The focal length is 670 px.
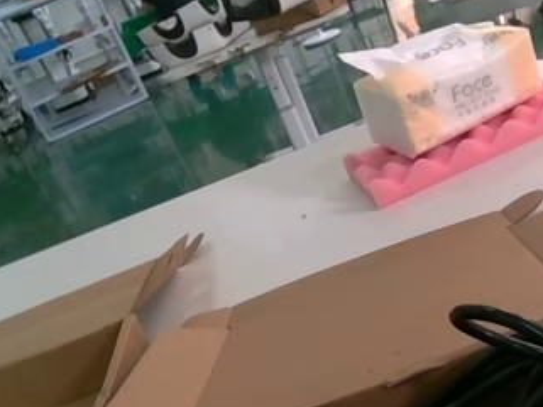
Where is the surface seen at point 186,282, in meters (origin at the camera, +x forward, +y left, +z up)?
(0.654, 0.079, -0.077)

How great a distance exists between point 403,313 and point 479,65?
0.294 metres

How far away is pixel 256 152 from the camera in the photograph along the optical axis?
350.7 cm

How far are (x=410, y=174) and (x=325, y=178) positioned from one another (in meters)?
0.153

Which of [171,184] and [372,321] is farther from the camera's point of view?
[171,184]

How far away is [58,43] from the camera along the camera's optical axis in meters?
5.799

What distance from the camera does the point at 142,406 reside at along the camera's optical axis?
39.2 cm

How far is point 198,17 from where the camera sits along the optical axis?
6.542 feet

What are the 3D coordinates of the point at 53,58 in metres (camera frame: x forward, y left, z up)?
(5.963, 1.785, 1.199)

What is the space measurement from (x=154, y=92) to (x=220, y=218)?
18.208 feet

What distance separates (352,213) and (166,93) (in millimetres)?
5595

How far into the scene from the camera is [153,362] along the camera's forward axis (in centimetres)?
44.8

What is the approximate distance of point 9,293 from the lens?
85.9 centimetres

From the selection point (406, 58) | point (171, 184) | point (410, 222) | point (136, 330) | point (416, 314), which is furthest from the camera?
point (171, 184)

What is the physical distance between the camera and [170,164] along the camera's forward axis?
3988 mm

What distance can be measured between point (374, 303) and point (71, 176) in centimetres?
446.6

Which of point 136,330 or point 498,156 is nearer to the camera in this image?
point 136,330

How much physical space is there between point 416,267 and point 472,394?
0.536ft

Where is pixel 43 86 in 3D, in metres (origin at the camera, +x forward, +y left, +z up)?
(6.048, 1.898, 0.974)

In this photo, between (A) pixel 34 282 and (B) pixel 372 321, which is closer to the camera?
(B) pixel 372 321

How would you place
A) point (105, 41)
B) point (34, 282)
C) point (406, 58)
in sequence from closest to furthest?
point (406, 58) → point (34, 282) → point (105, 41)

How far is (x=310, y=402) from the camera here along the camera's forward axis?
35.1 centimetres

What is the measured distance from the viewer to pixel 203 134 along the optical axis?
4.350 meters
